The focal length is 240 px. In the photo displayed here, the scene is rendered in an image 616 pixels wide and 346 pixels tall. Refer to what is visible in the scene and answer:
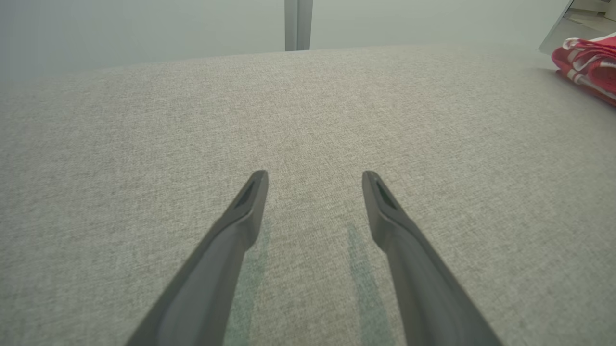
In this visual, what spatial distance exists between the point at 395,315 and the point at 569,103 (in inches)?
13.56

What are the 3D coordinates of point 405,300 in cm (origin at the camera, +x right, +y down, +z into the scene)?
(2.8, 3.9, 6.7)

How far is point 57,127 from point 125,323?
0.158 meters

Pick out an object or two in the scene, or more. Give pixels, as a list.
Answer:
- garment (589, 60)

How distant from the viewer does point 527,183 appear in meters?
0.159

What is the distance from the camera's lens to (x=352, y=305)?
10.1 cm

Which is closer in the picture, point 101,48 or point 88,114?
point 88,114

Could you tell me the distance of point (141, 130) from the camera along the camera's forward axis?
0.161m

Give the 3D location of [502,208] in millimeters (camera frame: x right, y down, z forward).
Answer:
(121, 27, 143)

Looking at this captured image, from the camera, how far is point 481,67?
1.003 ft

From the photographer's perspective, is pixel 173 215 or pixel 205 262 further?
pixel 173 215

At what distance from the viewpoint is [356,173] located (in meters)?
0.151

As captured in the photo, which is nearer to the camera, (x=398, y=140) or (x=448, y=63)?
(x=398, y=140)

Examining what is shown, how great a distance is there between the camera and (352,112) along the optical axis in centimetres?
19.7

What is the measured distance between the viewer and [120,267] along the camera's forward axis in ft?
0.332

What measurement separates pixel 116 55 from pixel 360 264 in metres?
0.602

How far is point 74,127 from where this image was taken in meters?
0.160

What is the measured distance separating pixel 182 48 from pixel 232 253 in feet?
1.881
